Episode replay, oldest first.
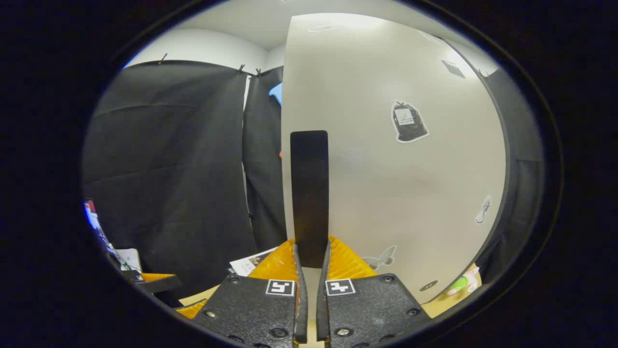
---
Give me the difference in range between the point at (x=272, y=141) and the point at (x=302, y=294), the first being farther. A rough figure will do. 857 millimeters
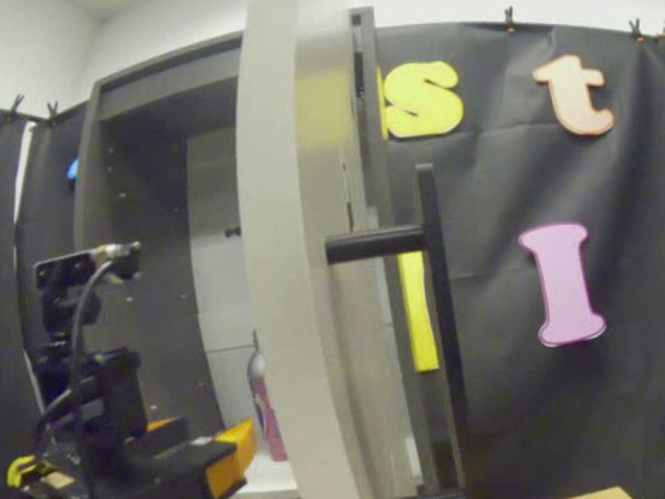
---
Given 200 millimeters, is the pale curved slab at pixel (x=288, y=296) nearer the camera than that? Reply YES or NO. YES
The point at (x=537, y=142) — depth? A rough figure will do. 964 millimeters
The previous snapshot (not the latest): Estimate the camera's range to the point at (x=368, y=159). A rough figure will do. 142 millimeters
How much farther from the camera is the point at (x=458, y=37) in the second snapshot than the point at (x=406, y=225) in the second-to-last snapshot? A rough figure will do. 926 millimeters
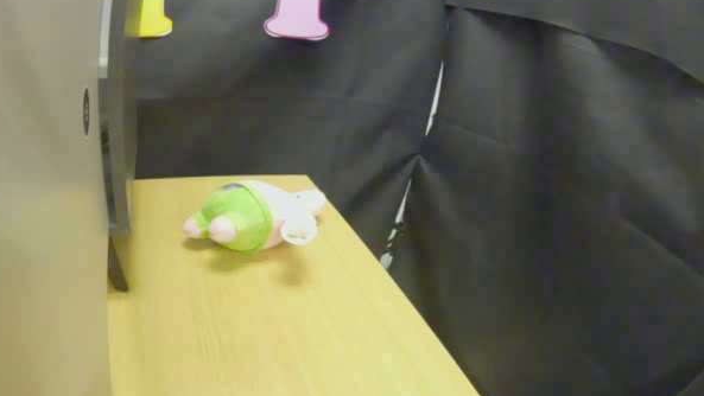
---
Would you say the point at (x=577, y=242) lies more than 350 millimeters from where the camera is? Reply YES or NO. YES
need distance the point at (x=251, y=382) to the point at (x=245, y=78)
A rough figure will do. 711 millimeters
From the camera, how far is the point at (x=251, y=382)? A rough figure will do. 349 millimeters
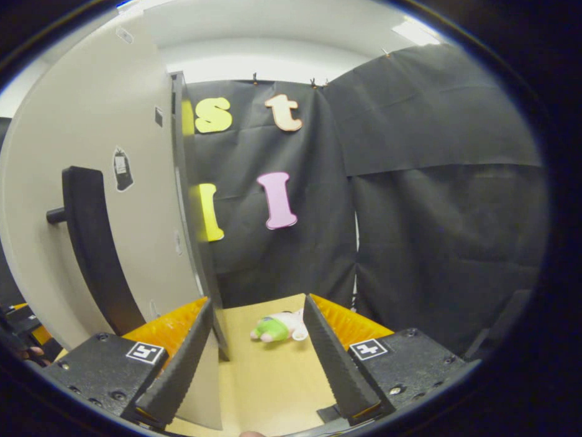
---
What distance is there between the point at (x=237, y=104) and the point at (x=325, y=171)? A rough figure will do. 622 millimeters
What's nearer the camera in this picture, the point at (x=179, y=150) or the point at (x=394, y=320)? the point at (x=179, y=150)
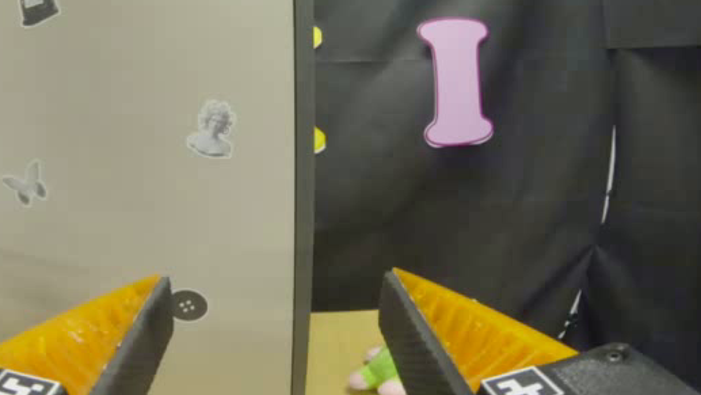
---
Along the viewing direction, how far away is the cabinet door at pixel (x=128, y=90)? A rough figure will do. 292 millimeters
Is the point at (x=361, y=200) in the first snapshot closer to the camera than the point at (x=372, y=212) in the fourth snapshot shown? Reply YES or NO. YES
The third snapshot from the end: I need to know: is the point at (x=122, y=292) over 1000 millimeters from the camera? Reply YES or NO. NO
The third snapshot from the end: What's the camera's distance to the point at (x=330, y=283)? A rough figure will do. 529 millimeters
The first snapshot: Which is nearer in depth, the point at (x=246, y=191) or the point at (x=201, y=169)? the point at (x=201, y=169)
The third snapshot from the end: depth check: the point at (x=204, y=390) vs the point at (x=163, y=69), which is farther the point at (x=163, y=69)
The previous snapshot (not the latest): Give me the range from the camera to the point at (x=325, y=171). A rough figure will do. 998 millimeters
